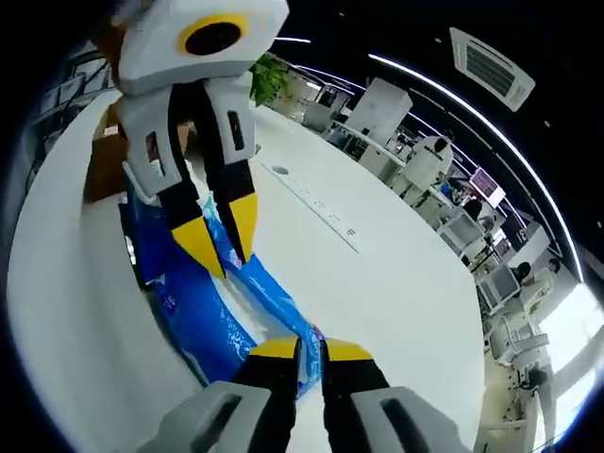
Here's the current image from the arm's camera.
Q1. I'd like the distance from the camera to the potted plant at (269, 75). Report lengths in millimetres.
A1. 481 millimetres

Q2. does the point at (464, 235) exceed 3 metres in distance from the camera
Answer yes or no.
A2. no

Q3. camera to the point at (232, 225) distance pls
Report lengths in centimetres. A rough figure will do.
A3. 12 centimetres

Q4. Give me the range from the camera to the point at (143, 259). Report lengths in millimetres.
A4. 118 millimetres

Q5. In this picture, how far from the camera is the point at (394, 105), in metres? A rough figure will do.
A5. 4.00 metres

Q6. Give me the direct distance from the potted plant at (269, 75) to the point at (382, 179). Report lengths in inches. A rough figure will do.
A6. 116 inches

